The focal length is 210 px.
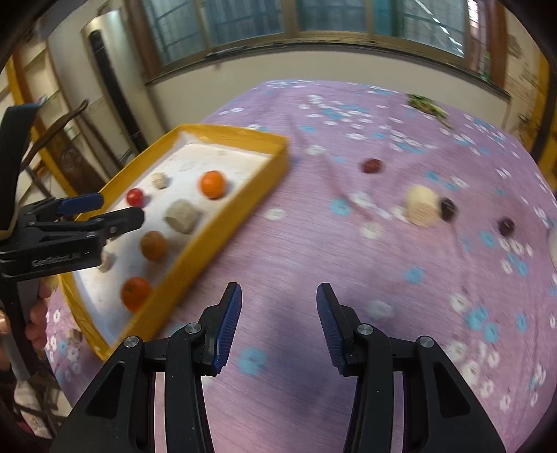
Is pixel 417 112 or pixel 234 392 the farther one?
pixel 417 112

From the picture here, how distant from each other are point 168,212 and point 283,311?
6.22 inches

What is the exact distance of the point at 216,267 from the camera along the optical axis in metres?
0.197

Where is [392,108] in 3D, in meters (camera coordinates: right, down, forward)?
(0.260, -0.279, 0.372)

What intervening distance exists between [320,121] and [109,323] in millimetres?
442

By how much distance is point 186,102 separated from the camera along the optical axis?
142.2 cm

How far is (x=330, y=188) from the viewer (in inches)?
9.31

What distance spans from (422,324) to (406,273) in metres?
0.049

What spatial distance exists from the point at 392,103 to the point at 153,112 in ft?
6.185

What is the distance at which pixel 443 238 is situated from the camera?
17.3 cm

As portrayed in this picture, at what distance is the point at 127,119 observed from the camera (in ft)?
4.042

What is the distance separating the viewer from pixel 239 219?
21.2 cm

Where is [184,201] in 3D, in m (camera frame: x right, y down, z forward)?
(-0.102, -0.034, 0.219)

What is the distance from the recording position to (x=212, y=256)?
0.652 ft

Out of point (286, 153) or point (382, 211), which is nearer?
point (382, 211)

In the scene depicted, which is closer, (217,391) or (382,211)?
(217,391)

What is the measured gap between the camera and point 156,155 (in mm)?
313

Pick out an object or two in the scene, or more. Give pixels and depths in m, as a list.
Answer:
- dark red fruit [371,166]: 0.237 m
- tray [223,223]: 0.192 m
